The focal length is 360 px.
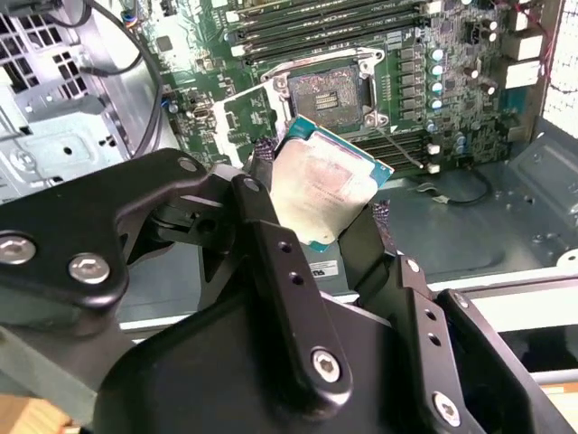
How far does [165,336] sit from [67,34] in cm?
33.7

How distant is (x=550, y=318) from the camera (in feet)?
0.794

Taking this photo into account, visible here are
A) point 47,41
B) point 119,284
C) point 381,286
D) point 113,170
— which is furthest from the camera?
point 47,41

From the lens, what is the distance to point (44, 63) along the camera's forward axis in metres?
0.270

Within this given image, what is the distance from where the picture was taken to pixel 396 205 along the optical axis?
328 millimetres

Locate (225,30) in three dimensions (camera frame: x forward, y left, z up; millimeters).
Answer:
(281, 49, 146)

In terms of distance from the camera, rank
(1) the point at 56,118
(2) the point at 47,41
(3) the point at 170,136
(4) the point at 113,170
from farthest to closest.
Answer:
(3) the point at 170,136, (2) the point at 47,41, (1) the point at 56,118, (4) the point at 113,170

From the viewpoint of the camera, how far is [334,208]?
0.490ft

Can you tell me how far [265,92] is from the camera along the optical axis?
309mm

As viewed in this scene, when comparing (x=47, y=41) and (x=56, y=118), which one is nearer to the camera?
(x=56, y=118)

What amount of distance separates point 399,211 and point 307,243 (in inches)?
7.19

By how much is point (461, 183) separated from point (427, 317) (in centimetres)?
27.4

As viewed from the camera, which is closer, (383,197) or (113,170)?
(113,170)

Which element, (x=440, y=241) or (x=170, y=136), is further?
(x=170, y=136)

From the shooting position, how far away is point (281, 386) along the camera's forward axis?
61 millimetres

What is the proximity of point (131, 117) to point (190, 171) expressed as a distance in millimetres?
279

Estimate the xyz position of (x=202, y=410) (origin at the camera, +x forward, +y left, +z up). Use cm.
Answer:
(5.4, 1.3, -2.9)

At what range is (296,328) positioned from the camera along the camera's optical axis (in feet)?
0.215

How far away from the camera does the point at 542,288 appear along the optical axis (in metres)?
0.227

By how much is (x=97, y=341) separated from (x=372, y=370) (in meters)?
0.054

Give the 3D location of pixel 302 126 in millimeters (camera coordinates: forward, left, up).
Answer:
(134, -6, 33)

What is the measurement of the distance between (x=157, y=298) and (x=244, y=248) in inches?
8.62

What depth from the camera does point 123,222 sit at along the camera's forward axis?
0.258 ft
